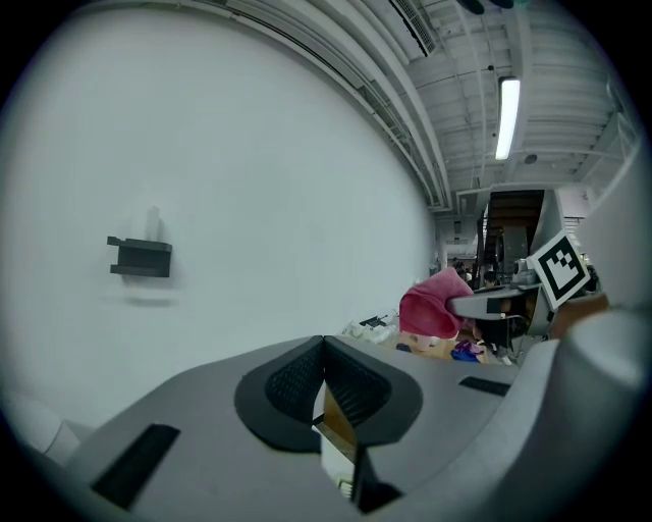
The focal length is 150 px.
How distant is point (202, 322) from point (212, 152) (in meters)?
0.541

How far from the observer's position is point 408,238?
154.3cm

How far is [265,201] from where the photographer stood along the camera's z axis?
1.701ft

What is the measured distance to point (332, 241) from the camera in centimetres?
76.2

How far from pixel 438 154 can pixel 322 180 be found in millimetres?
1607

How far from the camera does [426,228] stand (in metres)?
2.246

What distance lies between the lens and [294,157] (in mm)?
592

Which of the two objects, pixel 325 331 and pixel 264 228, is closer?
pixel 264 228

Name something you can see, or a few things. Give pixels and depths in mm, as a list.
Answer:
- cloth (434,304): 186 mm

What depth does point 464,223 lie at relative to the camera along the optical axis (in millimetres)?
3008

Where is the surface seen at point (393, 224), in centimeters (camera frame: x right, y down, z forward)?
(62.7, -34.2, 128.6)

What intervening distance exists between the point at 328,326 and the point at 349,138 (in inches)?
46.91

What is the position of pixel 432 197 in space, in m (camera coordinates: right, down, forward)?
(1.927, -1.166, 2.274)

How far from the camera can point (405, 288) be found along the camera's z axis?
1515 mm

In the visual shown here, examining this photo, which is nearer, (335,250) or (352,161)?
(335,250)

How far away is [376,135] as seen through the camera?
1.157m

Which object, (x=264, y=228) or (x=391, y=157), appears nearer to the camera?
(x=264, y=228)

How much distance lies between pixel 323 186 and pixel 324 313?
2.067 ft
